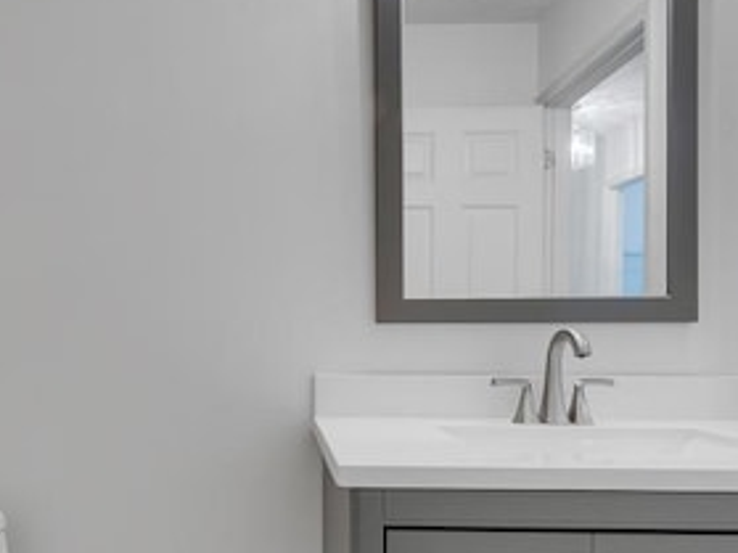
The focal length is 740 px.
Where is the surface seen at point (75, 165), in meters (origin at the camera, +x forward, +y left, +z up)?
(1.49, 0.62, 0.23)

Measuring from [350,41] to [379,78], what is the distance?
0.35 feet

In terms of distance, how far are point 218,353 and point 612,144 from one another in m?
0.90

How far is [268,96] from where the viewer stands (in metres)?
1.56

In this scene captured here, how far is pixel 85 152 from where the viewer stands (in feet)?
4.91

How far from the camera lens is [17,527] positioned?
1391 mm

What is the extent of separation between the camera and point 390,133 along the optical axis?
1.56m

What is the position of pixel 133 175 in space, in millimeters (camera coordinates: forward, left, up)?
(1505, 497, 209)

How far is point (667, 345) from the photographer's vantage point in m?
1.64

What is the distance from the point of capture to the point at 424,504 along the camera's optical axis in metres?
1.00

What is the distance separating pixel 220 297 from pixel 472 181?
22.2 inches

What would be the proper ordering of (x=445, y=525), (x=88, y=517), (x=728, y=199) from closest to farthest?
(x=445, y=525), (x=88, y=517), (x=728, y=199)

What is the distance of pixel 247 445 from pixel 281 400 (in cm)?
12

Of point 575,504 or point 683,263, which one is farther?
point 683,263

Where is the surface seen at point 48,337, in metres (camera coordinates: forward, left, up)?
(1.45, 0.67, -0.13)

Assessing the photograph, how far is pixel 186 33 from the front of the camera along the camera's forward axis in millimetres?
1548

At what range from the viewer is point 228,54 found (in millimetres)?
1557

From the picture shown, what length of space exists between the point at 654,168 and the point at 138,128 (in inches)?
41.7

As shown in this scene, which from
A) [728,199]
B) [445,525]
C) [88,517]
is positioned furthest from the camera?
[728,199]

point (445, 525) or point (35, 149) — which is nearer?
point (445, 525)

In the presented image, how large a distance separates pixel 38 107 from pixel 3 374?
567 millimetres

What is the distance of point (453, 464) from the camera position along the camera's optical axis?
3.28 ft

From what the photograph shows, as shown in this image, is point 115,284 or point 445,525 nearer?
point 445,525
